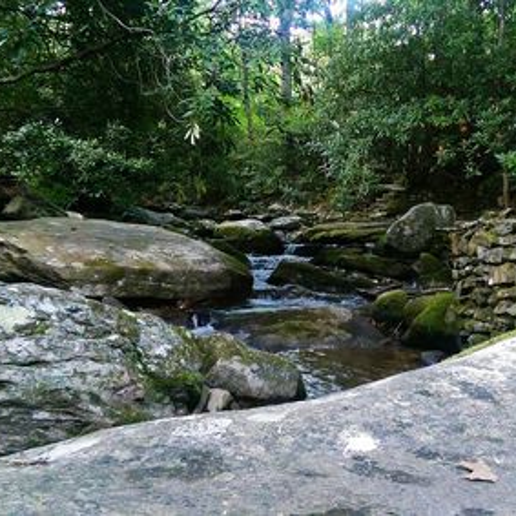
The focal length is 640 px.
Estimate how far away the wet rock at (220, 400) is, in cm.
379.9
